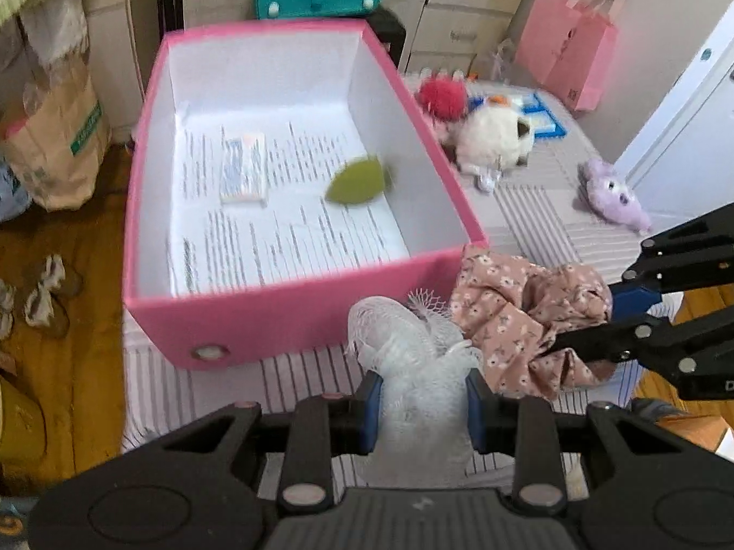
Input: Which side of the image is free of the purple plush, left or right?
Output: left
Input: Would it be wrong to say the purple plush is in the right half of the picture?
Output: no
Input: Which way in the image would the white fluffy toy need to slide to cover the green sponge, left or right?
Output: left
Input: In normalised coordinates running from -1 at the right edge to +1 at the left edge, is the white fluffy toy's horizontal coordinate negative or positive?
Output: negative
